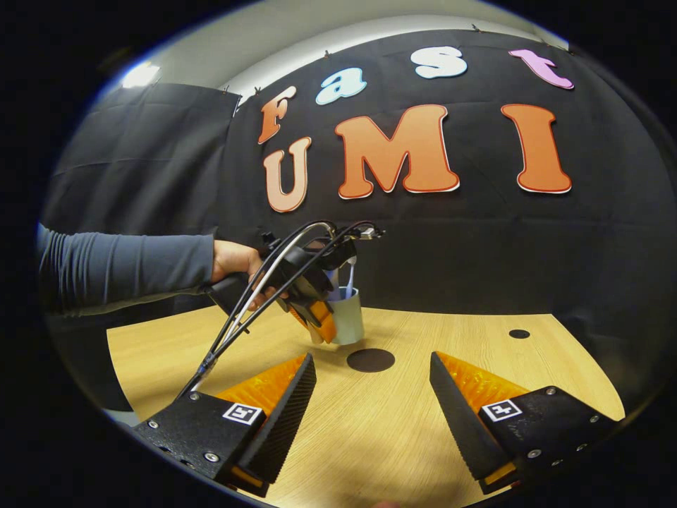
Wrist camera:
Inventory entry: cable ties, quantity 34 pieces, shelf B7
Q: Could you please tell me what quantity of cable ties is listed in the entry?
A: The entry lists 34 pieces of cable ties.
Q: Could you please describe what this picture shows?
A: A fisheye view shows a person's arm holding a gripper device by a cup on a wooden table, with another gripper's jaws in the foreground and colourful letters reading "Fast UMI" on a black backdrop.
Q: Please verify whether the lens is less than 85 centimetres from the round black coaster near [370, 360]. (Y/N)
A: Y.
Q: How far away does the point at [339, 196] sit from the point where this was shot? Roughly is fine. Say it as you would aloud.
A: Sixty-eight centimetres.
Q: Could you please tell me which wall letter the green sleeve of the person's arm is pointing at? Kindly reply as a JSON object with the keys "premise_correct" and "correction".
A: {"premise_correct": false, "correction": "The sleeve is dark grey-blue, not green, and the arm is reaching toward a hand-held device rather than pointing at a letter."}
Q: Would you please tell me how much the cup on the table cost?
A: Sorry, the photo can't show that.
